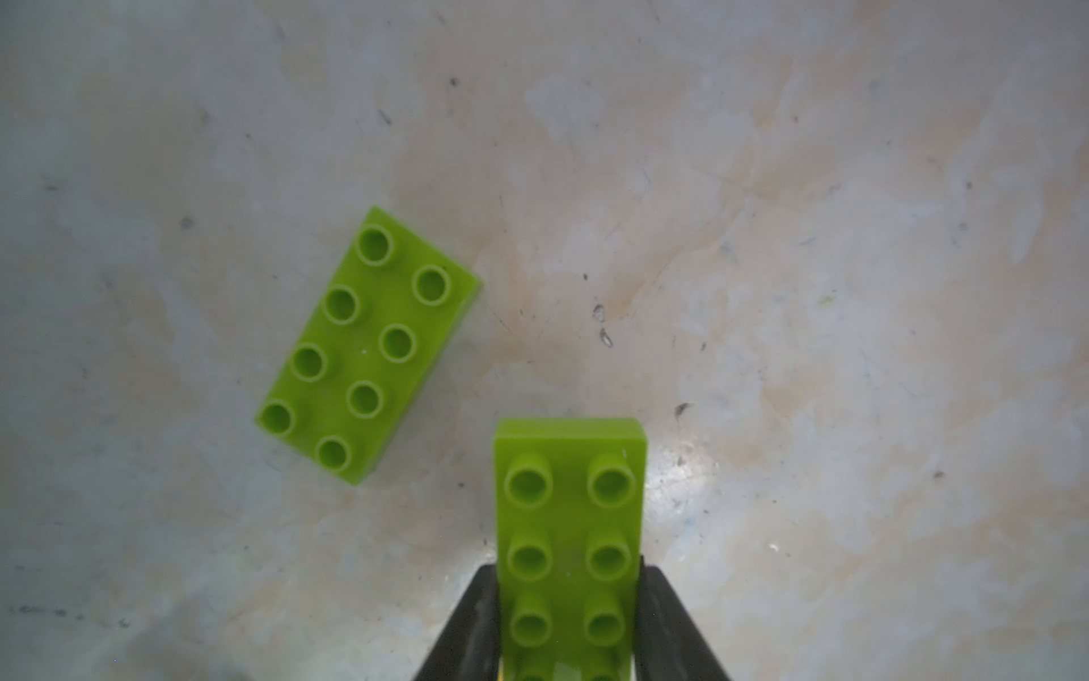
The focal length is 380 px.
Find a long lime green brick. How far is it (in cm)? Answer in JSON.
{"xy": [399, 294], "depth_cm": 9.4}
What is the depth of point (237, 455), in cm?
10.8
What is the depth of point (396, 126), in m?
0.099
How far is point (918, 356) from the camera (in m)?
0.111
